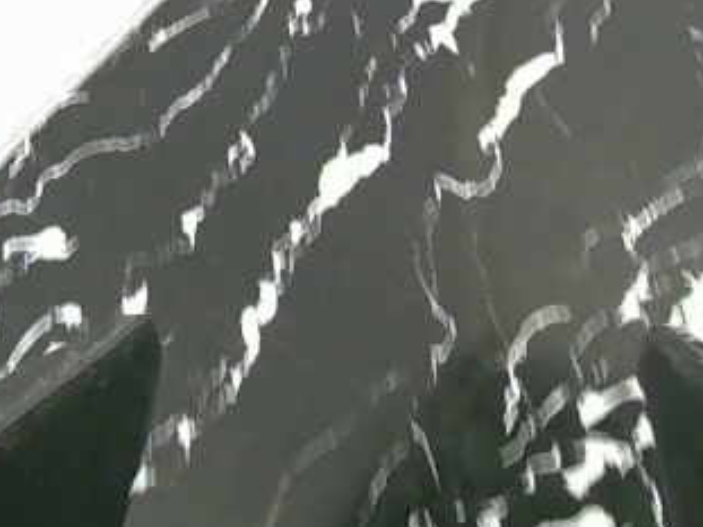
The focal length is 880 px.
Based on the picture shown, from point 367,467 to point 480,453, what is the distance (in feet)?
0.100

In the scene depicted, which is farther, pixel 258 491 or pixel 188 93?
pixel 188 93

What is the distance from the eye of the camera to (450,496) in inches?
9.11

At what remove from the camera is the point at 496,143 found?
0.292 m

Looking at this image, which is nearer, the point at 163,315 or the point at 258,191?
the point at 163,315

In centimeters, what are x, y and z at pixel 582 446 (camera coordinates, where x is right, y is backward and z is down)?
(6.2, -23.4, 4.9)

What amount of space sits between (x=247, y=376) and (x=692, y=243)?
13.9cm

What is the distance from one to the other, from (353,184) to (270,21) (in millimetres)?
87

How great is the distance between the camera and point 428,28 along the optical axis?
0.325 metres

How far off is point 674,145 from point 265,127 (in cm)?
13.9

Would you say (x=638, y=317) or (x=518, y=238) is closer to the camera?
(x=638, y=317)

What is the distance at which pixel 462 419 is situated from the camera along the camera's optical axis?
242mm

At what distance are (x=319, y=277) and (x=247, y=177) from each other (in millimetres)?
48

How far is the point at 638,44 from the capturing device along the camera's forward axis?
12.15 inches

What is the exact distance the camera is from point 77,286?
282 millimetres

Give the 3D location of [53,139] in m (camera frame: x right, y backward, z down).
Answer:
(-0.106, -0.318, -0.044)

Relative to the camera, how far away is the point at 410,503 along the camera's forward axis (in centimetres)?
23.2

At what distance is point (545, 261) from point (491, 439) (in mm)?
60

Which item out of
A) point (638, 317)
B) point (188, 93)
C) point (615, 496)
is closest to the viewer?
point (615, 496)

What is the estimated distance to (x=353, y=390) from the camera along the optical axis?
25.1 cm

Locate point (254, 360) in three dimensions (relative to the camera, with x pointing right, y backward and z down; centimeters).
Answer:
(-2.8, -26.0, 2.8)

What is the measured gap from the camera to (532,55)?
0.311 m

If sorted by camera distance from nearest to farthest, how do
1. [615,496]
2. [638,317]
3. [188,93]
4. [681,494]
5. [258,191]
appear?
[681,494]
[615,496]
[638,317]
[258,191]
[188,93]
